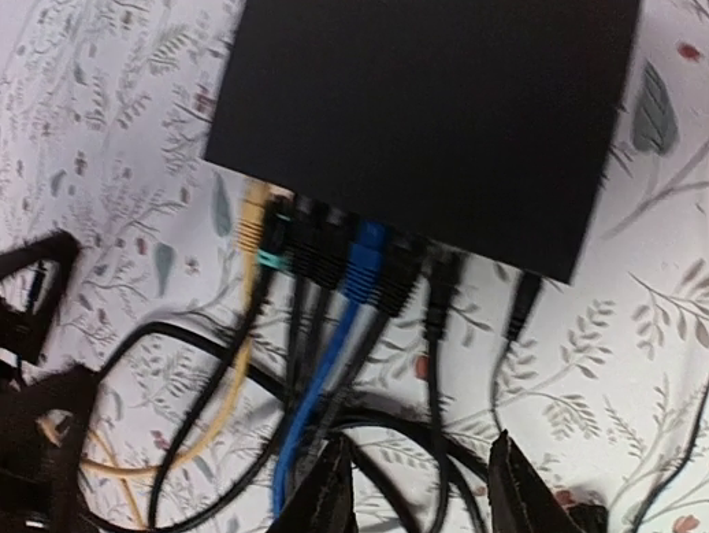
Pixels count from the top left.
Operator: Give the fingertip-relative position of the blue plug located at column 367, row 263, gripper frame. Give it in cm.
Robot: Left: 1.7cm, up: 0.1cm and forward: 8.3cm
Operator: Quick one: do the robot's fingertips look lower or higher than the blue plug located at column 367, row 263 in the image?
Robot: Lower
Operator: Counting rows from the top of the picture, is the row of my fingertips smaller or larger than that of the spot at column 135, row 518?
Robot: Smaller
